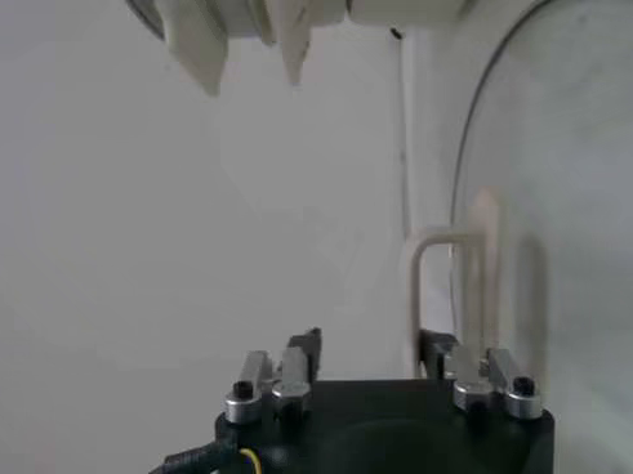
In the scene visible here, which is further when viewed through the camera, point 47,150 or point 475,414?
point 47,150

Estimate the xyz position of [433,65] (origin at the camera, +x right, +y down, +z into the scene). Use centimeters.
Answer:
(11.3, -16.5, 40.0)

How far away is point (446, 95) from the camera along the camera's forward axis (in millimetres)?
368

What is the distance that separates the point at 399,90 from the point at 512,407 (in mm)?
497

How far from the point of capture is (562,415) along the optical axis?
20.2cm

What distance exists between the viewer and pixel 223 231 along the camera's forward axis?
58.9cm

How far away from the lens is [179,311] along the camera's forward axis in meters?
0.596

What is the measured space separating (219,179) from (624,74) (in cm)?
50.2

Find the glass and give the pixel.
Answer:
(615, 219)

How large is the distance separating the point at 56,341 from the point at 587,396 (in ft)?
2.110

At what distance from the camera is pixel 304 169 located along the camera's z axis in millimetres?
582

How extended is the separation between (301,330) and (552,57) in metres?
0.469

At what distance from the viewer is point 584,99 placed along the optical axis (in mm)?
173

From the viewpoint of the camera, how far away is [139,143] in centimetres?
58.9

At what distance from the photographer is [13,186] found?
0.596 metres

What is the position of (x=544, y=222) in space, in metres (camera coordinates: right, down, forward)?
(0.119, -0.008, 0.212)

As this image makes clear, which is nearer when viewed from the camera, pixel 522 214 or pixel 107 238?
pixel 522 214

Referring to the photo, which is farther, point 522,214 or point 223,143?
point 223,143
